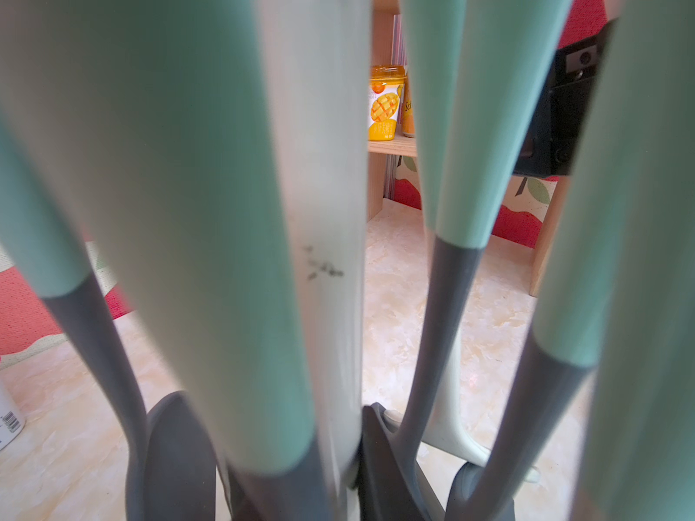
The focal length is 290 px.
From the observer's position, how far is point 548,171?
0.158m

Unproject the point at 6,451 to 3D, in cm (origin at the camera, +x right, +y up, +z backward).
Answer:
(-38.2, -20.1, -30.4)

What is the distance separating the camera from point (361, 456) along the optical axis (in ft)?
0.242

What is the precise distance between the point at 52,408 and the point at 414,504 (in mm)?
494

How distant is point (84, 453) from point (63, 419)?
0.063 m

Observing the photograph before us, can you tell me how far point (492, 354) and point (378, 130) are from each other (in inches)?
15.69

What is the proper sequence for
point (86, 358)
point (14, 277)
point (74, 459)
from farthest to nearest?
point (14, 277)
point (74, 459)
point (86, 358)

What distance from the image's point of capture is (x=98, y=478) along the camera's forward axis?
0.945 ft

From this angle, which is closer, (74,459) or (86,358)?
(86,358)

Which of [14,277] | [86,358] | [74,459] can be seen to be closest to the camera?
[86,358]

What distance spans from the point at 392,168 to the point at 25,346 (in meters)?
0.886

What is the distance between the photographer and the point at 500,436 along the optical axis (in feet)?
0.250

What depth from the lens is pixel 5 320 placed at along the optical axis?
15.37 inches

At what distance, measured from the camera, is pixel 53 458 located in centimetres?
30.1

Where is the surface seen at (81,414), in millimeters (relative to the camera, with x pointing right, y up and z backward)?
(-328, -178, -340)

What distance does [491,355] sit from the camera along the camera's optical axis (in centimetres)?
42.6

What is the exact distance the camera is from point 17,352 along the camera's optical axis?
41.1cm

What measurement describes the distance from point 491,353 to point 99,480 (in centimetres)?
48.6

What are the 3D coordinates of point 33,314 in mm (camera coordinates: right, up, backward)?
(-476, -77, -411)

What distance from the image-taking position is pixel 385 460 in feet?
0.228

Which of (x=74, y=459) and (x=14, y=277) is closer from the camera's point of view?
(x=74, y=459)

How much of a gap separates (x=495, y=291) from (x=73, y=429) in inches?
25.15
